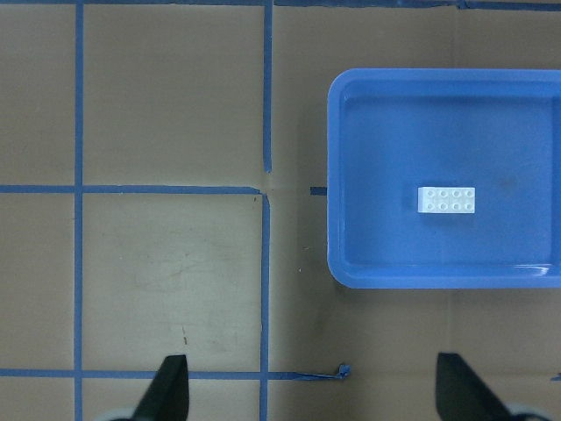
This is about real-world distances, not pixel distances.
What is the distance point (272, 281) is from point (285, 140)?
7.16 inches

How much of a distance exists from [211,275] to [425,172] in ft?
1.00

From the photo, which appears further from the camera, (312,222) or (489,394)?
(312,222)

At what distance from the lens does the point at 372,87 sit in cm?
50.2

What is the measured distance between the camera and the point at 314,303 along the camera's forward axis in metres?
0.52

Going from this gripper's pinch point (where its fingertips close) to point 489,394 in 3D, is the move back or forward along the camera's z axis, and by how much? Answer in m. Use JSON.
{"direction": "back", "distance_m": 0.044}

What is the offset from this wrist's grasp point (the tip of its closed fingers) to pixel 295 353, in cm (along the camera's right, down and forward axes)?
(0.4, 12.4, 36.5)

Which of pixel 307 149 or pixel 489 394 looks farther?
pixel 307 149

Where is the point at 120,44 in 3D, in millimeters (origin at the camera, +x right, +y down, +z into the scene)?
(-206, -214, 517)

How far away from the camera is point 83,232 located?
1.711 feet

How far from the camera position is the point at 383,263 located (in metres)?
0.52

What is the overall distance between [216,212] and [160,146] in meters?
0.11

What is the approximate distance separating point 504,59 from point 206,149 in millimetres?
397

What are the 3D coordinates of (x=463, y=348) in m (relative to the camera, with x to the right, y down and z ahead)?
(0.233, 0.176, 0.525)

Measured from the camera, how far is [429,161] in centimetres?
51.9

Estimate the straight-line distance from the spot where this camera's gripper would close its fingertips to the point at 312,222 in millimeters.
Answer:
365

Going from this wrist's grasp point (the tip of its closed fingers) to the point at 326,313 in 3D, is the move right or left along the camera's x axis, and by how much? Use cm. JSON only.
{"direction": "right", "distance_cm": 4.4}

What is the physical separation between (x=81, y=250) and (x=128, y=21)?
29.8 cm

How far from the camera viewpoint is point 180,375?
5.25 inches

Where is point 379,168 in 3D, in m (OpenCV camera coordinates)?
(0.123, -0.055, 0.519)

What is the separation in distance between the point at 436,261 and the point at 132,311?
0.40 meters

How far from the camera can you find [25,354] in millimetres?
524

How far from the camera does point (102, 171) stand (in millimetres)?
520

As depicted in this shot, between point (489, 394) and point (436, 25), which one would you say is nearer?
point (489, 394)

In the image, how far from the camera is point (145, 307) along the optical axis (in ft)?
1.72
